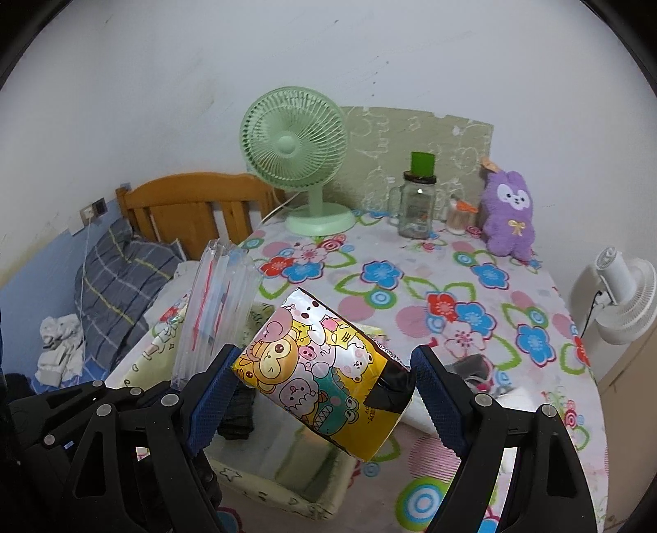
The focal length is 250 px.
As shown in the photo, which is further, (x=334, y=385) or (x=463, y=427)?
(x=334, y=385)

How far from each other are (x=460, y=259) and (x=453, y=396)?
45.3cm

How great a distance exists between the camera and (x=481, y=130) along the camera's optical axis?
44.2 cm

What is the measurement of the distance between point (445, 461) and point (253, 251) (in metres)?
0.490

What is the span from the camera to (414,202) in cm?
47.4

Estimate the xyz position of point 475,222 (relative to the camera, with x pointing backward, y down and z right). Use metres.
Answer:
(-0.576, -0.155, 0.397)

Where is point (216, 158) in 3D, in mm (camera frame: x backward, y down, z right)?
(-701, -401, -360)

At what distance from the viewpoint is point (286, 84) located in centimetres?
51.2

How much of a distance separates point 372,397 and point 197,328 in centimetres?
9.9

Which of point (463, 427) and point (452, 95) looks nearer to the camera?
point (463, 427)

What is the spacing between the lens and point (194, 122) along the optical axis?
638 mm

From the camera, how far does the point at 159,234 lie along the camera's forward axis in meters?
0.968

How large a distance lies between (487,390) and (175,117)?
1.092 metres

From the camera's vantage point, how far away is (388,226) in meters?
0.581

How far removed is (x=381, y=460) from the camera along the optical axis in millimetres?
190

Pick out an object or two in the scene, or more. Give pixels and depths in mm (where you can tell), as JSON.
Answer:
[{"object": "mint-green plastic desk fan", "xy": [297, 152], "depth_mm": 408}, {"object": "pale olive patterned board", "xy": [415, 144], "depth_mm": 526}, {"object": "green cap", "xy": [423, 164], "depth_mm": 440}, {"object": "white fan", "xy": [620, 301]}]

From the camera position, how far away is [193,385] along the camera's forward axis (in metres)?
0.078

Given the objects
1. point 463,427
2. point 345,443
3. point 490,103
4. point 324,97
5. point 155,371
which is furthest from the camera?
point 490,103
